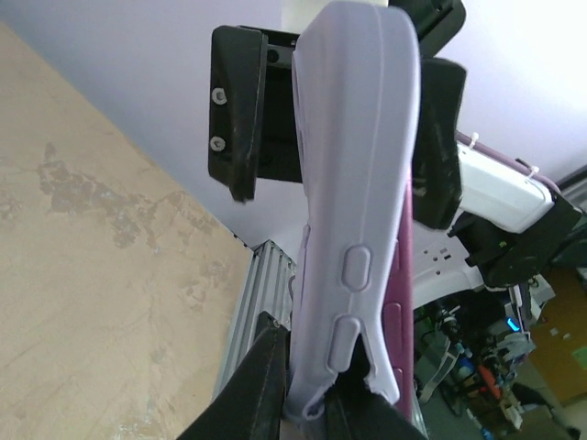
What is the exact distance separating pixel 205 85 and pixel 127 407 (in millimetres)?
521

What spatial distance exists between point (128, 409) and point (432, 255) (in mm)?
380

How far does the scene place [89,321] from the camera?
0.376 metres

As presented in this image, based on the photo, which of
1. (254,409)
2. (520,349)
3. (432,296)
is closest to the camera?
(254,409)

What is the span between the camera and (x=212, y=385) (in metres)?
0.454

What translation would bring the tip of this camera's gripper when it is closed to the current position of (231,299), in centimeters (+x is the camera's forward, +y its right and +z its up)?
(49.6, -10.6, -9.5)

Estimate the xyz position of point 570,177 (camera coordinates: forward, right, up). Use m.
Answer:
(0.720, 0.561, 0.089)

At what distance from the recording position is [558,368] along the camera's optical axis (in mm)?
3622

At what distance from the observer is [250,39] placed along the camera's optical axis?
0.445 feet

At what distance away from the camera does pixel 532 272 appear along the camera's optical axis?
0.412 metres

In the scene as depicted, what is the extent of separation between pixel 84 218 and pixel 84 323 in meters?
0.143

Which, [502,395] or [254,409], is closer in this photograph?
[254,409]

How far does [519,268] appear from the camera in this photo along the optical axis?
0.405 m

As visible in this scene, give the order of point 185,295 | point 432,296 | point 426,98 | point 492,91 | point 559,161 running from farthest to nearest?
point 559,161
point 492,91
point 185,295
point 432,296
point 426,98

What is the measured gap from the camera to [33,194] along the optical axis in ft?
1.353

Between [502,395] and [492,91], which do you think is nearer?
[492,91]

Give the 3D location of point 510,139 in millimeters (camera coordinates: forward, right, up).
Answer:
(694, 421, 159)

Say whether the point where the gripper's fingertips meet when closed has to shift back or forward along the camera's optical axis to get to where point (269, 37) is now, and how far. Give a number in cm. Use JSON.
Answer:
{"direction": "forward", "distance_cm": 6.9}

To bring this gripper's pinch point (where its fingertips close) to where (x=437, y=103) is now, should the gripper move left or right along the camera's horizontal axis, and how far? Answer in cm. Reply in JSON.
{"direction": "right", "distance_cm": 5.1}

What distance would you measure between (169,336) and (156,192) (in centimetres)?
26.0

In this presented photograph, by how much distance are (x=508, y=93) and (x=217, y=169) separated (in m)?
0.685

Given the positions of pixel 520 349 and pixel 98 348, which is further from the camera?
pixel 520 349

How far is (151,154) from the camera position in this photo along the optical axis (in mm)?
702

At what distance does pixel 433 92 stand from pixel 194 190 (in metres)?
0.665

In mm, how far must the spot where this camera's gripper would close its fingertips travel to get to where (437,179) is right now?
62

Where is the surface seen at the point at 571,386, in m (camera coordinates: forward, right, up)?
(3.522, 2.750, -1.641)

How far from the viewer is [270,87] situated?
174 mm
